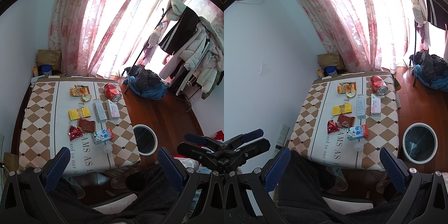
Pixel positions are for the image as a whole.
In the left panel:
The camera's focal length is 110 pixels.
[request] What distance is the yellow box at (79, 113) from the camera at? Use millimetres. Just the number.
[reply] 496
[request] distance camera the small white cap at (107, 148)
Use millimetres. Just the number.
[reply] 442
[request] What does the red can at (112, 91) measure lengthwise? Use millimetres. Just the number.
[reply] 124
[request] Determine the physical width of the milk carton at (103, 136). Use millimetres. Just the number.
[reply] 51
